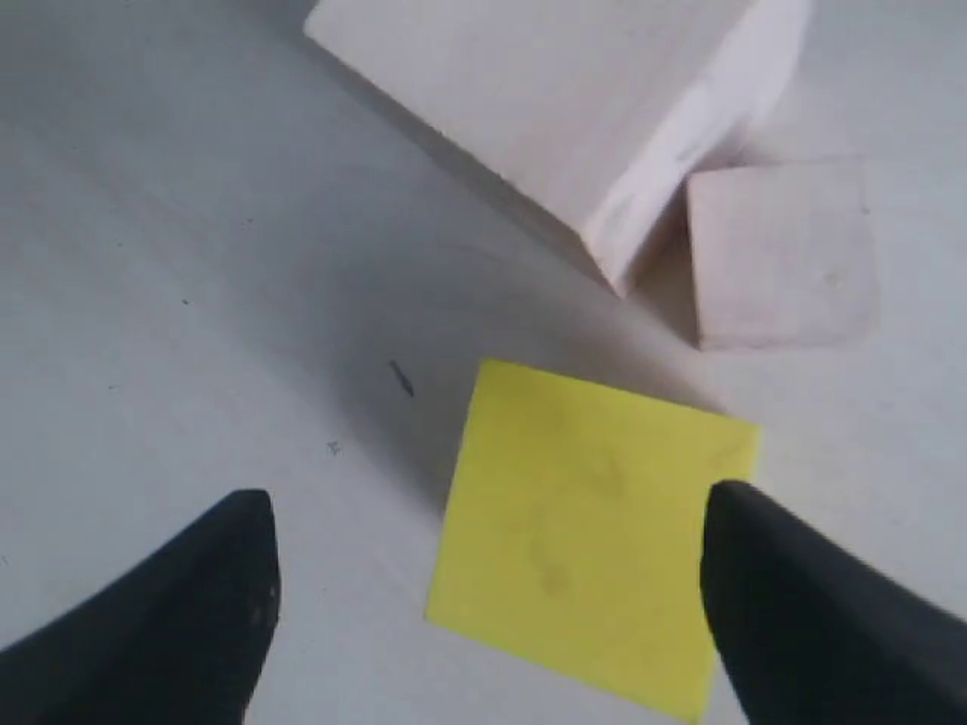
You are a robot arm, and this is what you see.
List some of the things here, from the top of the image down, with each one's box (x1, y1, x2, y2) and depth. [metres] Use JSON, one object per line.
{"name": "white box", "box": [307, 0, 810, 295], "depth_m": 0.146}
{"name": "small white cube", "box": [687, 160, 878, 349], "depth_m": 0.171}
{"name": "yellow sticky note", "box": [426, 361, 758, 719], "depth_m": 0.158}

